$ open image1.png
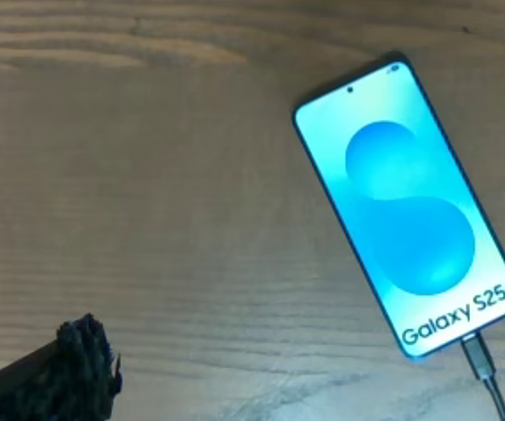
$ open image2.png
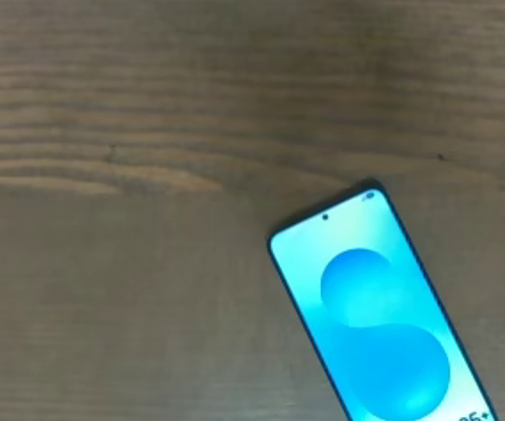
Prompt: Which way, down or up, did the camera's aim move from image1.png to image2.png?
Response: up

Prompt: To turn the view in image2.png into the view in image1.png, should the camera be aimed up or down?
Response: down

